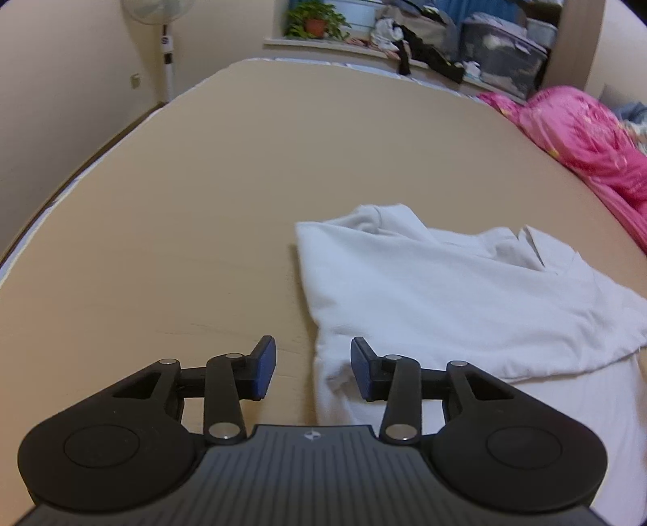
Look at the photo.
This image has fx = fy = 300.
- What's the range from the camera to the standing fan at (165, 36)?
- About 1.133 m
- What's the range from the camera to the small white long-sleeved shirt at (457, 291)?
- About 0.241 m
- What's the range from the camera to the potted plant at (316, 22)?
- About 1.509 m
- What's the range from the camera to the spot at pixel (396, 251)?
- About 0.251 m
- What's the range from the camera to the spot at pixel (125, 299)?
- About 0.224 m
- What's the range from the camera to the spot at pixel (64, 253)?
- About 0.247 m
